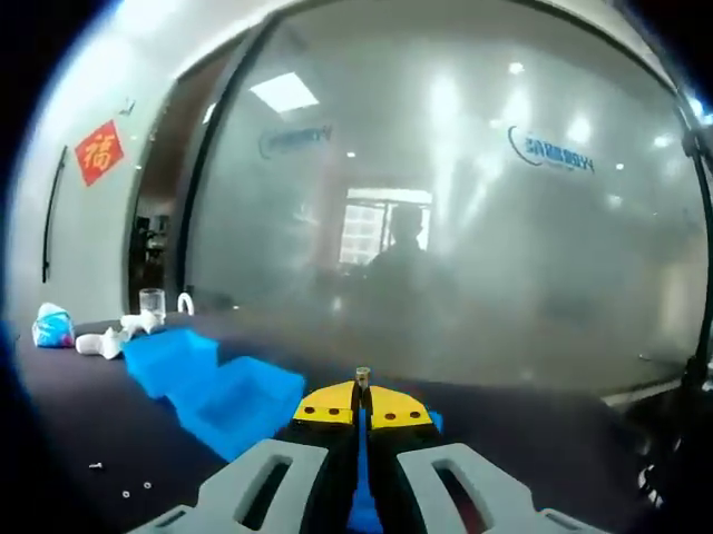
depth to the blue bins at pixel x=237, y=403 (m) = 0.267
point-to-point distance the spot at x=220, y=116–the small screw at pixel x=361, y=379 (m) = 0.993
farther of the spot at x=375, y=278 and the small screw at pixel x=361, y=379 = spot at x=375, y=278
